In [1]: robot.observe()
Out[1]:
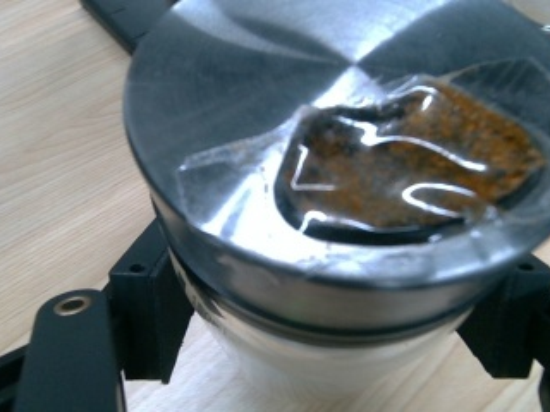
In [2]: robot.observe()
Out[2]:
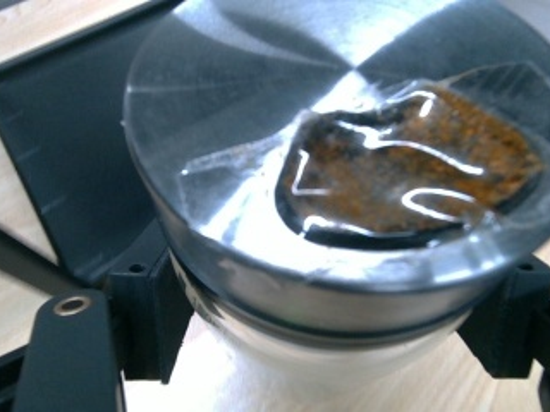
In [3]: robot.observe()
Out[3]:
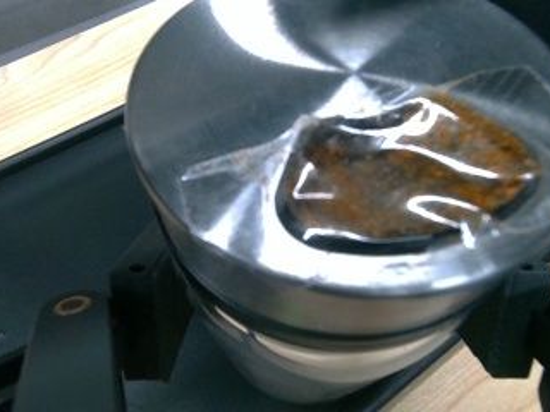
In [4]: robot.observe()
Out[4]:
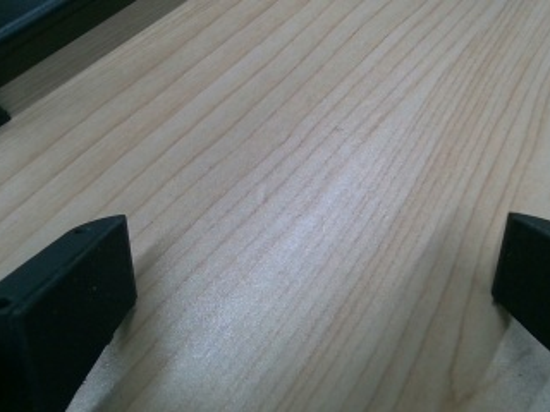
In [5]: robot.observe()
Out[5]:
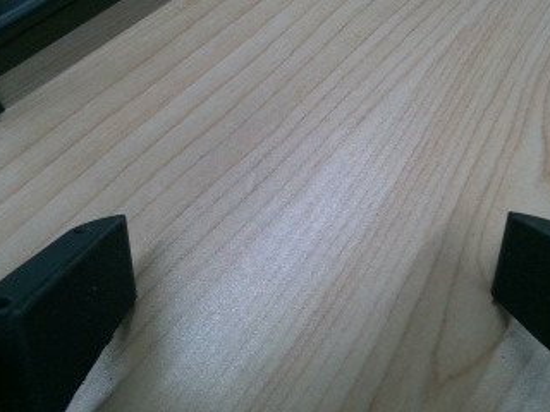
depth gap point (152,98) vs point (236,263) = 27 millimeters.
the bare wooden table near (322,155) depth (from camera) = 112 millimeters.
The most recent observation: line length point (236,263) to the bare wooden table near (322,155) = 41 millimeters.
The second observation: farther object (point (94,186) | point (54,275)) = Point (94,186).
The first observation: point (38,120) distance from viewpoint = 216 millimeters.
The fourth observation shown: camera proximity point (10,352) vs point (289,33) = Point (10,352).
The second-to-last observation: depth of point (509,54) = 129 millimeters.
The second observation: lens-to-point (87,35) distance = 313 millimeters.
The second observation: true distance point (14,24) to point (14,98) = 131 millimeters.
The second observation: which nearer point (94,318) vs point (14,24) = Point (94,318).
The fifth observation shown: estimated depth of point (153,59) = 133 millimeters.
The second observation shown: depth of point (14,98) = 290 millimeters.
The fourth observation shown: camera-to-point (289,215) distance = 103 millimeters.
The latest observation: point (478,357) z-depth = 85 millimeters.
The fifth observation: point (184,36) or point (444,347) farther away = Point (184,36).
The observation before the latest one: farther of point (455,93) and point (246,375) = Point (455,93).
